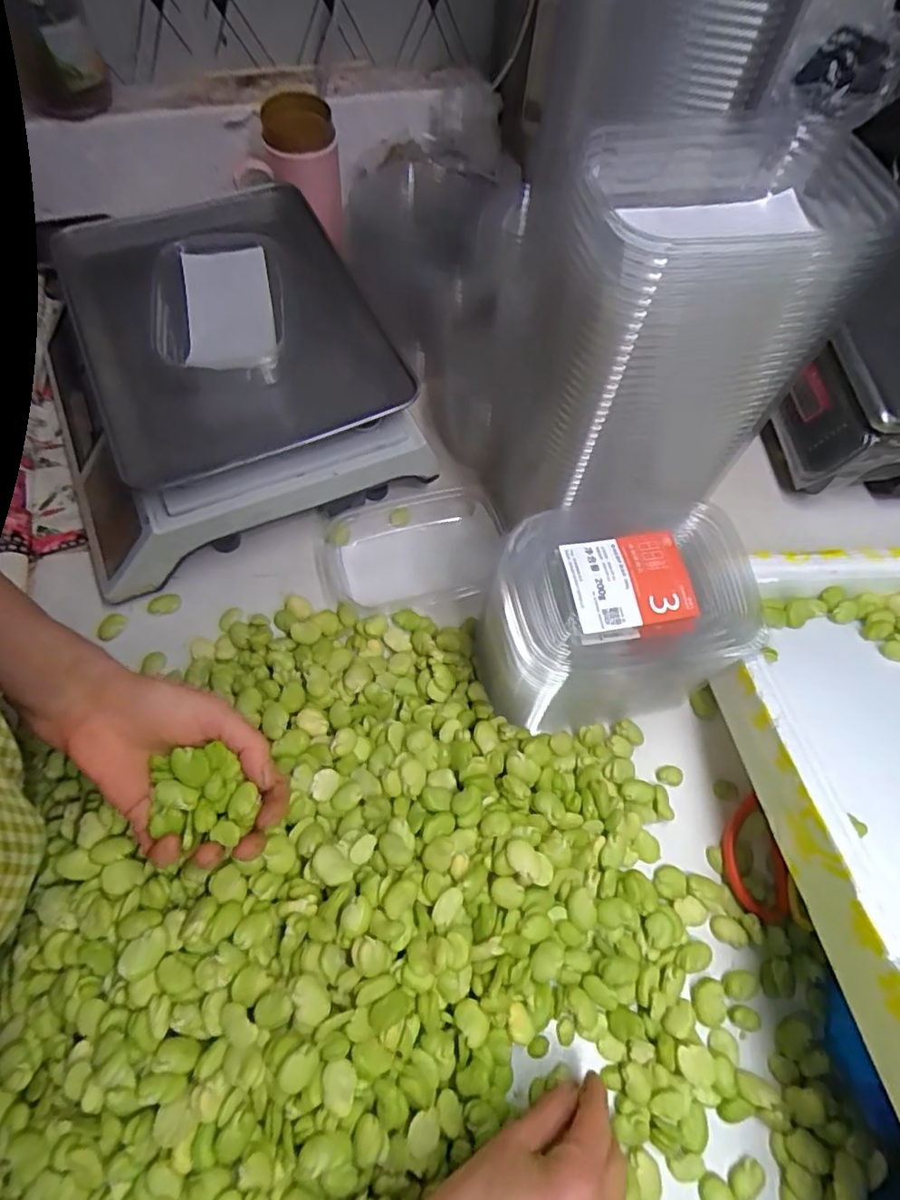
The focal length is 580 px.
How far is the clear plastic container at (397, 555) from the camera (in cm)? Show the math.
Edges: (316, 555), (497, 555)
Real span ≈ 17.2 cm
Span in pixels = 497 − 316 = 181 px
Depth = focal length × real span ÷ span in pixels = 580 × 17.2 ÷ 181 = 55.1 cm
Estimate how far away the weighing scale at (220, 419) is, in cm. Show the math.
Edges: (68, 228), (159, 591)
Real span ≈ 34.4 cm
Span in pixels = √((159 − 68)² + (591 − 228)²) = 374 px
Depth = focal length × real span ÷ span in pixels = 580 × 34.4 ÷ 374 = 53.3 cm
